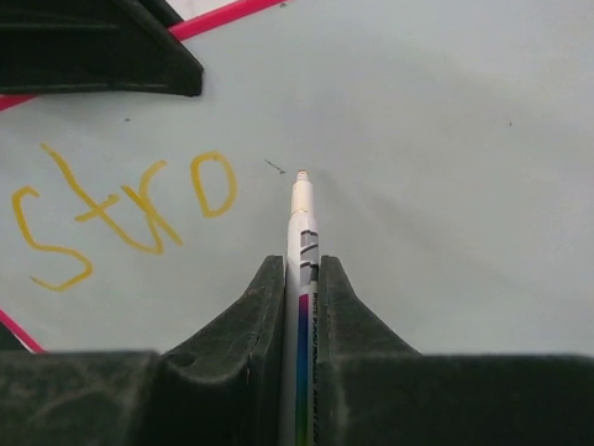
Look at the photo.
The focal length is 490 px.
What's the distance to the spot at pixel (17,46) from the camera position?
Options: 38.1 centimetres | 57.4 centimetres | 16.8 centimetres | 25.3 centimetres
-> 16.8 centimetres
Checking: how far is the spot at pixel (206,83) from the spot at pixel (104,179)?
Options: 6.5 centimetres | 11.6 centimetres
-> 6.5 centimetres
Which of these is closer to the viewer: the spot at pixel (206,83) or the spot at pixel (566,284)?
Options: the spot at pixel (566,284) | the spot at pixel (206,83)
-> the spot at pixel (206,83)
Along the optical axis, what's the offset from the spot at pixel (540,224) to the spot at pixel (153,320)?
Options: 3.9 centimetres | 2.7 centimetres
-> 3.9 centimetres
